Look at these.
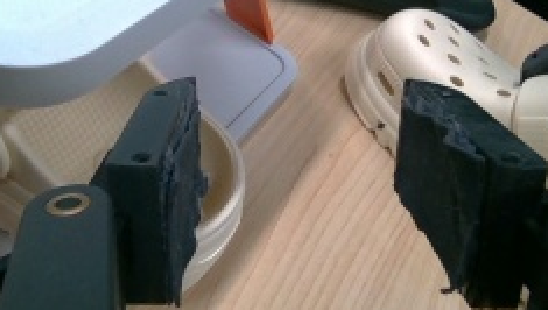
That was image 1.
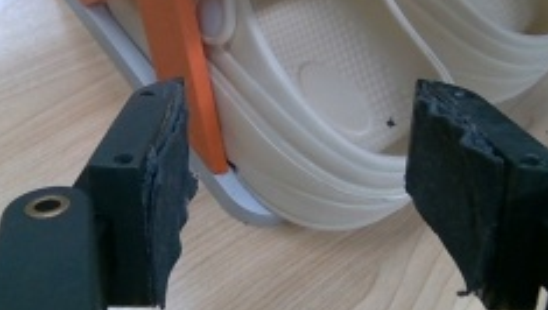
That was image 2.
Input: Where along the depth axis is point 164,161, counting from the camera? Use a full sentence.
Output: Relative to the camera, point 164,161 sits at a depth of 8.6 cm.
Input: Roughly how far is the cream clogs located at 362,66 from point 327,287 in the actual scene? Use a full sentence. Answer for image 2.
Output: The actual distance between the cream clogs located at 362,66 and point 327,287 is close to 9.5 cm.
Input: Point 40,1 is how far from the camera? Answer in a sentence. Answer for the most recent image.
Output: The distance between the camera and point 40,1 comes out to 24.5 cm.
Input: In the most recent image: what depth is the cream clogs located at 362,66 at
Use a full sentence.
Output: The range from the camera to the cream clogs located at 362,66 is 22.0 cm.
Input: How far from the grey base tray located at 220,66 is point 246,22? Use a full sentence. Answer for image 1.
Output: The direct distance between point 246,22 and the grey base tray located at 220,66 works out to 4.6 cm.
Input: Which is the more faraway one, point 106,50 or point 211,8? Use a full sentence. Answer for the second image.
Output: From the camera's viewpoint, the farther of point 106,50 and point 211,8 is point 106,50.
